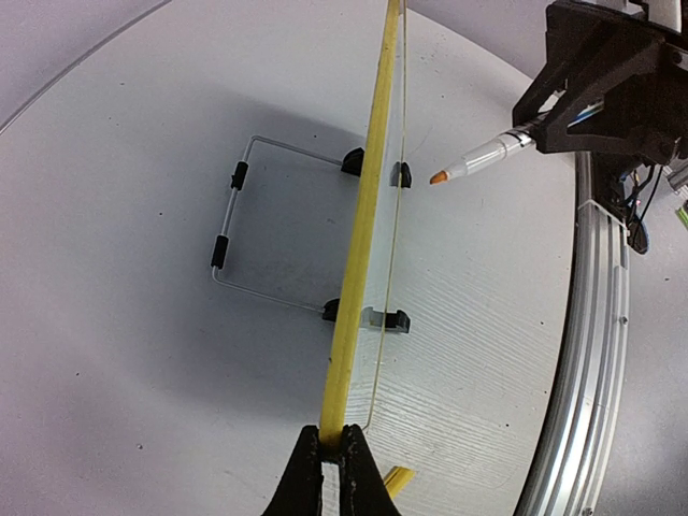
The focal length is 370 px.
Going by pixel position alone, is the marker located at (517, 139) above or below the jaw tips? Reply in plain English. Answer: In the shot, the marker located at (517, 139) is above the jaw tips.
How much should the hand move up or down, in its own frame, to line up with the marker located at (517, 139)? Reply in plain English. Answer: For the arm to point straight at the marker located at (517, 139), its up/down shift in the end effector's frame is 0.072 m up.
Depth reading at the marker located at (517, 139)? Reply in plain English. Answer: The camera is 0.131 m from the marker located at (517, 139).
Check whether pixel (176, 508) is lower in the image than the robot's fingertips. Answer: Yes.
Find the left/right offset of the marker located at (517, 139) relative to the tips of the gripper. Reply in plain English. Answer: 0.073 m to the right, roughly.
